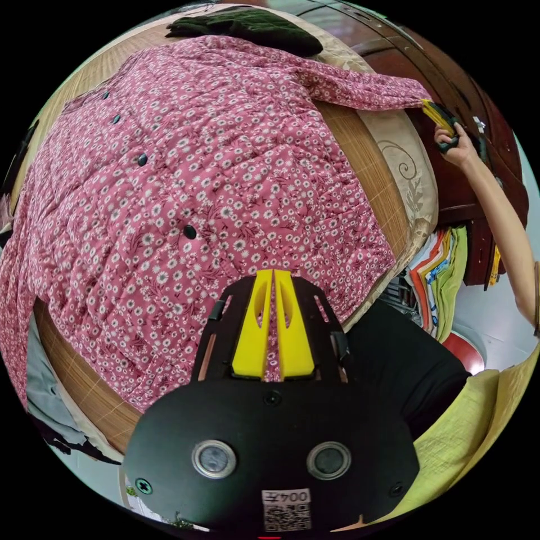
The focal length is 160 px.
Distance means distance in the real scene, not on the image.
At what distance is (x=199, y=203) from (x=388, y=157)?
18.64 inches

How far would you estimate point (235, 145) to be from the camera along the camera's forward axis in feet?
0.504

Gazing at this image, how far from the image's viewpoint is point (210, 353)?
2.56 inches

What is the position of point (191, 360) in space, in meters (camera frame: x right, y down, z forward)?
(-0.114, 0.120, 0.189)

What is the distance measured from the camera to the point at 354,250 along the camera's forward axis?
0.257 meters

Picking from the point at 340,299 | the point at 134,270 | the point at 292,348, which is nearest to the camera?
the point at 292,348

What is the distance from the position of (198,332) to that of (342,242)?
0.253 metres

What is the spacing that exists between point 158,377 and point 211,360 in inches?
8.16

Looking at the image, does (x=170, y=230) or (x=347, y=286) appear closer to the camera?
(x=170, y=230)

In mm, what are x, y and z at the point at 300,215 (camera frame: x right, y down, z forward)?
(38, -81, 205)

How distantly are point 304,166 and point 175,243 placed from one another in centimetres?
20.3

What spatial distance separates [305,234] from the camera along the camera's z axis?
20.8 centimetres

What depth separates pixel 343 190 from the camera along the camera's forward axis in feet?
0.728

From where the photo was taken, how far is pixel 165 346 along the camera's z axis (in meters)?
0.167

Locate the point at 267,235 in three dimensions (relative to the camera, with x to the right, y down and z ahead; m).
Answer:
(-0.006, -0.048, 0.191)

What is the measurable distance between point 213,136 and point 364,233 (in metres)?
0.277

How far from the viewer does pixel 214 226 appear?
0.539ft

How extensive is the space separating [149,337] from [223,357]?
170mm

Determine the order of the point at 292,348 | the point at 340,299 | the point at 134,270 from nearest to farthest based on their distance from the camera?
the point at 292,348 < the point at 134,270 < the point at 340,299

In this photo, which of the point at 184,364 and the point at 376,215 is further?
the point at 376,215

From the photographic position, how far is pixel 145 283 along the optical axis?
0.148 m

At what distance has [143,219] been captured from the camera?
0.133 meters

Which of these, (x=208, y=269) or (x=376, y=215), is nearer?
(x=208, y=269)
